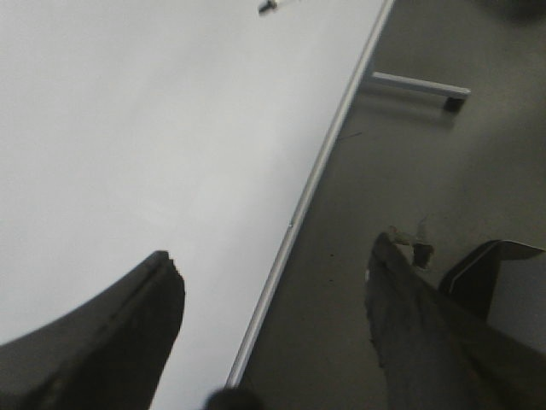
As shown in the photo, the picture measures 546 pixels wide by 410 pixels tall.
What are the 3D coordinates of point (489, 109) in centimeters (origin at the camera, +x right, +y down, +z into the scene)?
(62.4, -22.0, 122.0)

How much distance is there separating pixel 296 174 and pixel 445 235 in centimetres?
76.8

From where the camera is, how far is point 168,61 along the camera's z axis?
0.389 meters

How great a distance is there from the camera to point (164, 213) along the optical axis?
0.393 metres

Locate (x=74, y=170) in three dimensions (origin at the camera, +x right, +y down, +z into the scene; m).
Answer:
(-0.162, -0.013, 0.342)

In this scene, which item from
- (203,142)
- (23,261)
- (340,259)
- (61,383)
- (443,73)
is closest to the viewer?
(61,383)

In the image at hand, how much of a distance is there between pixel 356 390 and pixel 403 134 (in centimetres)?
71.3

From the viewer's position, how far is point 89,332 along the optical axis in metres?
0.075

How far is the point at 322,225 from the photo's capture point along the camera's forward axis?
1.202 metres

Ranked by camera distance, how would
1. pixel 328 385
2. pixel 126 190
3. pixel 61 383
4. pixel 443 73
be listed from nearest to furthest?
pixel 61 383
pixel 126 190
pixel 328 385
pixel 443 73

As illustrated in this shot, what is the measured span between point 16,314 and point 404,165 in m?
1.076

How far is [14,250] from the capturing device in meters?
0.316

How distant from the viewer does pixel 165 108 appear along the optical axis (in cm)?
39.0

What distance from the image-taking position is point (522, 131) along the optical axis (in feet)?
3.866

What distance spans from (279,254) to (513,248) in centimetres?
69.5

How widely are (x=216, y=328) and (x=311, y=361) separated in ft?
2.406

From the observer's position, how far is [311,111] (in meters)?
0.513

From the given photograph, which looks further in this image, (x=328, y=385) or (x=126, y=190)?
(x=328, y=385)

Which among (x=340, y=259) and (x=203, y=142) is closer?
(x=203, y=142)

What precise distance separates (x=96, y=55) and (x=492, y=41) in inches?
50.87

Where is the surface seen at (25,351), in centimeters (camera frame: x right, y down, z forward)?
(-4.1, 2.7, 6.9)

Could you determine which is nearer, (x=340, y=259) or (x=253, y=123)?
(x=253, y=123)

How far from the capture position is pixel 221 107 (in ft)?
1.406
